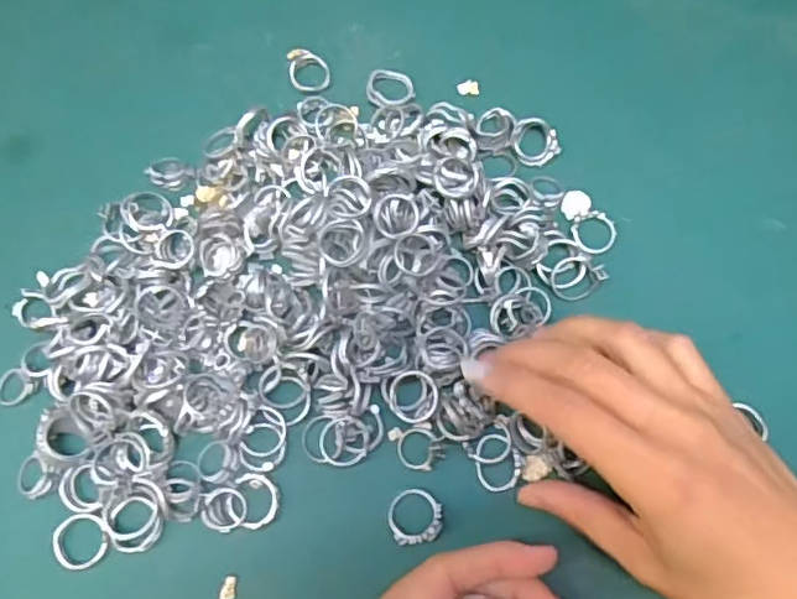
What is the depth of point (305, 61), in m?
0.347
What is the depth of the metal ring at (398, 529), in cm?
28.5
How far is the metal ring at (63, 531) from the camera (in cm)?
28.8
